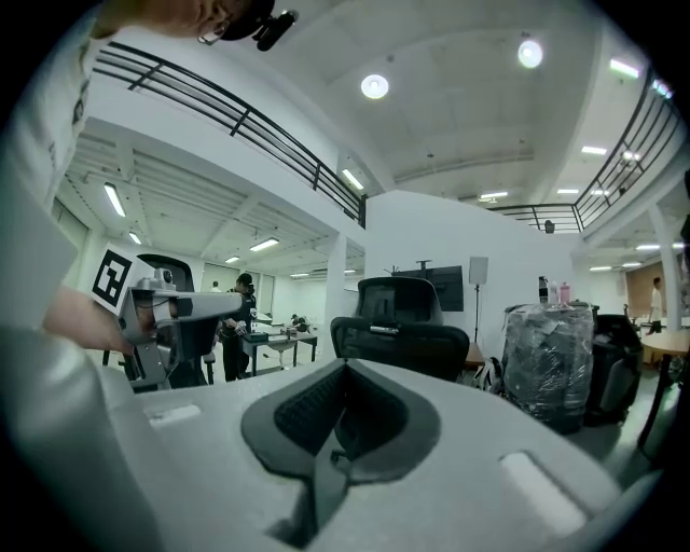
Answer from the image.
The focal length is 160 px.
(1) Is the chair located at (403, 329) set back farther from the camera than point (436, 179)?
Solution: no
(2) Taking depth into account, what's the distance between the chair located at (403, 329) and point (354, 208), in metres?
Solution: The distance is about 3.593 m.
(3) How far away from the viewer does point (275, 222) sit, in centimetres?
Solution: Point (275, 222) sits about 291.2 cm away.
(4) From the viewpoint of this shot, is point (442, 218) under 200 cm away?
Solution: no
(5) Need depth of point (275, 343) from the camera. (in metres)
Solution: 1.813 m, roughly.
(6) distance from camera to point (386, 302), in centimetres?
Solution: It's about 51.9 cm away.
